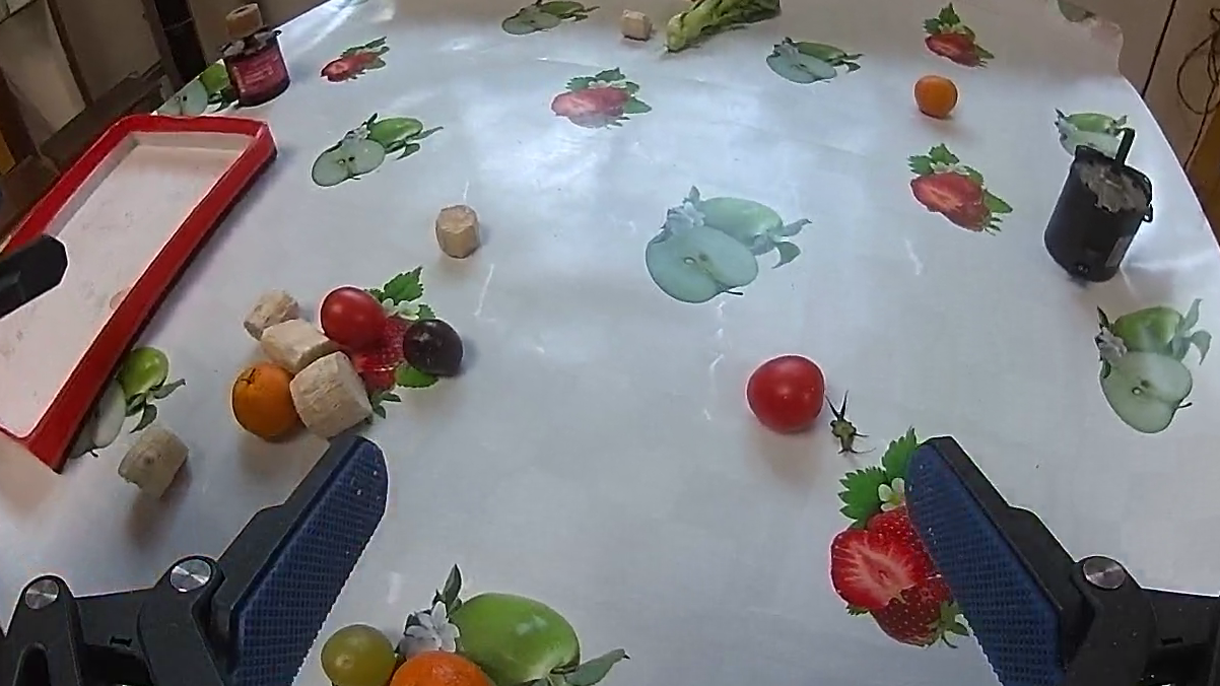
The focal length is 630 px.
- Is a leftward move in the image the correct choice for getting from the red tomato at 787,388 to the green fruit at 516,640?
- Yes
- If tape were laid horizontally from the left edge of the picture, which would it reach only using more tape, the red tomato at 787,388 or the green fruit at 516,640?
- The red tomato
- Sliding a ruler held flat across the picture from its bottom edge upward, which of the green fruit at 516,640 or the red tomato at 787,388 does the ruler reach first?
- The green fruit
